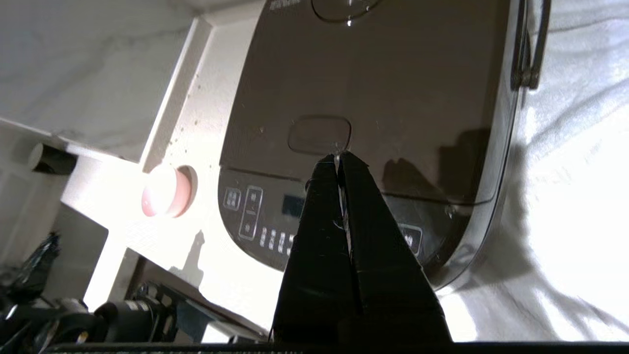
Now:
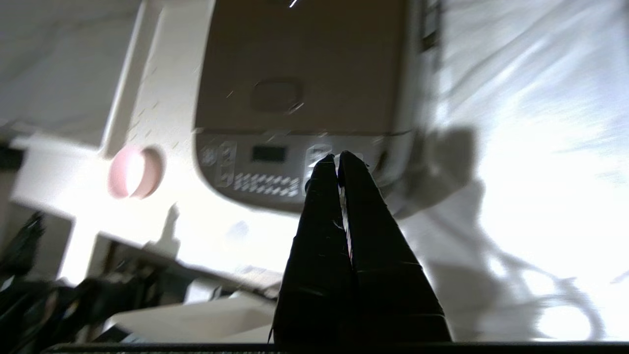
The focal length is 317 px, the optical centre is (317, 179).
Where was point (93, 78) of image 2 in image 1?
[138, 94]
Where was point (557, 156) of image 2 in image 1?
out of view
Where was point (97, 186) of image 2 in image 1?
[132, 199]
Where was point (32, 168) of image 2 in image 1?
[81, 174]
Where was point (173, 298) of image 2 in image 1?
[189, 333]
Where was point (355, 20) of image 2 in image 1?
[427, 48]
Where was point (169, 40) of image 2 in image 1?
[216, 58]
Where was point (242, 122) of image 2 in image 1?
[273, 163]
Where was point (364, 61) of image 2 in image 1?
[438, 103]
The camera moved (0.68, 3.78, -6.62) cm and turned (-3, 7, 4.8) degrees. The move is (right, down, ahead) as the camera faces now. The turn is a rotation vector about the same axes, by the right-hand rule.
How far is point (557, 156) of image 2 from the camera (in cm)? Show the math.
In image 1: out of view, so can't triangulate
Depth by eye ~ 35.8 cm
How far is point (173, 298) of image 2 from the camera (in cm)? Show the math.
In image 1: (189, 333)
Lens distortion: small
Corrected for the turn = (189, 333) rotated by (3, -7, -4.8) degrees = (159, 333)
Parallax in y = 333 - 298 = 35 px
Pixels from centre = 333 - 179 = 154 px
Depth = (focal length * move down - pixels from centre * move ahead) / parallax = (317 * 3.78 - 154 * (-6.62)) / 35 = (1198.26 - (-1019.48)) / 35 = 2217.74 / 35 = 63.4 cm
